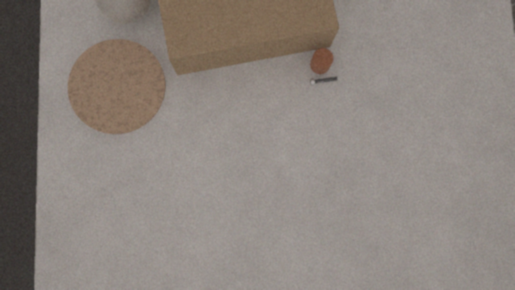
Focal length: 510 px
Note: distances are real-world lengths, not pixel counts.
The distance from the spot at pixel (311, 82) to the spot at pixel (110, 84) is 21.3 cm.
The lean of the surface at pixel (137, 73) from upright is 90°.
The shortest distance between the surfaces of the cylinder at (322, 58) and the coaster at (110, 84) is 15.6 cm.
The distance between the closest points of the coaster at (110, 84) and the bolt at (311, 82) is 15.4 cm.
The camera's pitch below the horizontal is 82°.
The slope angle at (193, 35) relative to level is 0°.
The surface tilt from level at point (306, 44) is 90°.
